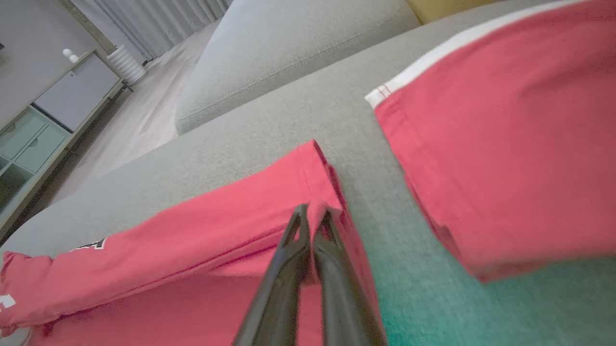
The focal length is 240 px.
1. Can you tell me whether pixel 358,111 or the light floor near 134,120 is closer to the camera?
pixel 358,111
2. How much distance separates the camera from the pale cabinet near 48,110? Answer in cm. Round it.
170 centimetres
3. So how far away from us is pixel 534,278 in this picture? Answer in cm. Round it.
10 centimetres
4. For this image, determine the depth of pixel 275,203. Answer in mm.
145 millimetres
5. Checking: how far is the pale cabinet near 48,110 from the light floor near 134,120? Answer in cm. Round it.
62 centimetres
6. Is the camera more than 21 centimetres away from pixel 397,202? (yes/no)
no
